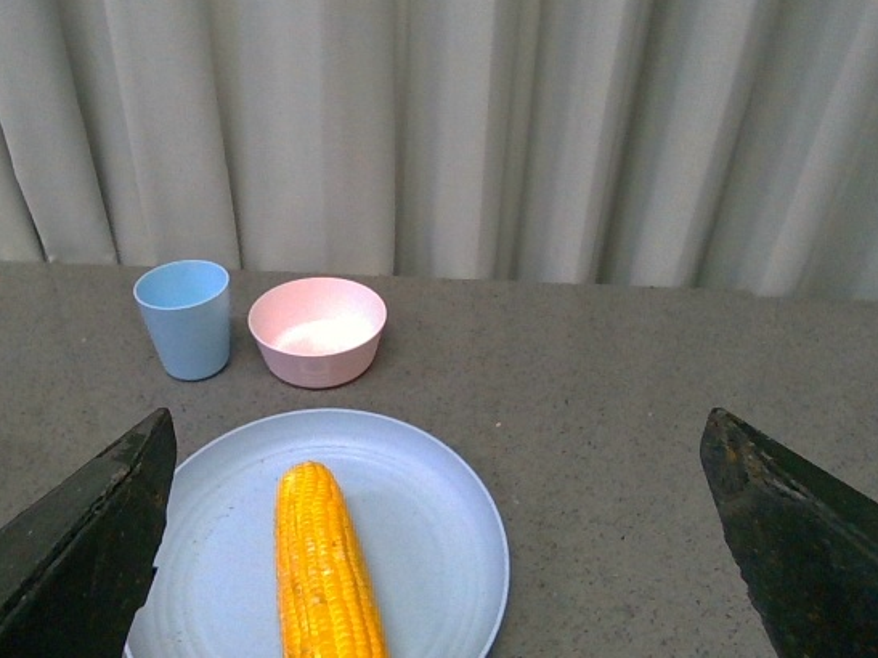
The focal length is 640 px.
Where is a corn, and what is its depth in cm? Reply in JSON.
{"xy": [328, 602], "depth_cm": 32.2}
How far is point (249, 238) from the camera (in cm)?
71.2
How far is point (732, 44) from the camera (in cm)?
56.4
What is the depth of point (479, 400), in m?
0.529
